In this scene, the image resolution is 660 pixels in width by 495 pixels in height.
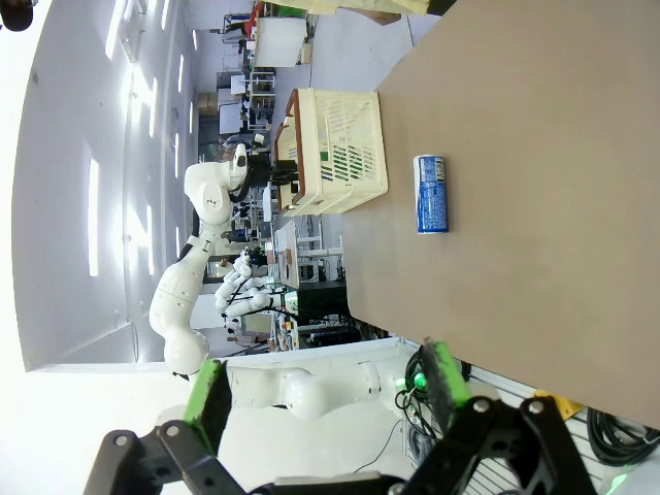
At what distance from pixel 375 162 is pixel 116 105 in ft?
11.993

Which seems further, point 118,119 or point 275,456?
point 118,119

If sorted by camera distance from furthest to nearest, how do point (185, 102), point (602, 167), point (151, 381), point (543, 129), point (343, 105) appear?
point (185, 102), point (151, 381), point (343, 105), point (543, 129), point (602, 167)

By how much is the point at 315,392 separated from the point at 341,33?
3586mm

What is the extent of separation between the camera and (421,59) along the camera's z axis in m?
0.631

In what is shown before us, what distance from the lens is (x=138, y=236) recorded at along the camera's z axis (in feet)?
12.935

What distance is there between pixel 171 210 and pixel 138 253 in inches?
46.88

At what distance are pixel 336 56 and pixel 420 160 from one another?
3.502m

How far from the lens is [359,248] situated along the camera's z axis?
1060 millimetres

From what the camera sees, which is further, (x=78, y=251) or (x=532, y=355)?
(x=78, y=251)

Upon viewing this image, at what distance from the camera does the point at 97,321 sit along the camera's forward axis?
2854mm

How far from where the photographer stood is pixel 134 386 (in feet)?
5.002

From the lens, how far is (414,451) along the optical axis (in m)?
1.046

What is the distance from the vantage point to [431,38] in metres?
0.585

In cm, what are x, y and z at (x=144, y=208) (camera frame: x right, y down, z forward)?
(-227.1, -56.3, 416.5)

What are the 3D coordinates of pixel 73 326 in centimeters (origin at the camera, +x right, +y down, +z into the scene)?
(-204.2, 57.3, 243.4)

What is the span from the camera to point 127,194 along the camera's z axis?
3675mm

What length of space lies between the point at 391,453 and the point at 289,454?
0.391m

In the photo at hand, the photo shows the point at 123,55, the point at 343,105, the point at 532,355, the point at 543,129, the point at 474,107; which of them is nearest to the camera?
the point at 543,129

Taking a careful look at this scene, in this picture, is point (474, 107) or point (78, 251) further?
point (78, 251)

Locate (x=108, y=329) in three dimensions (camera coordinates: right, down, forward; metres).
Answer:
(-2.092, 0.710, 3.044)

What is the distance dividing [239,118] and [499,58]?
17.826ft

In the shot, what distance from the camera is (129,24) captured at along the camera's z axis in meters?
3.290
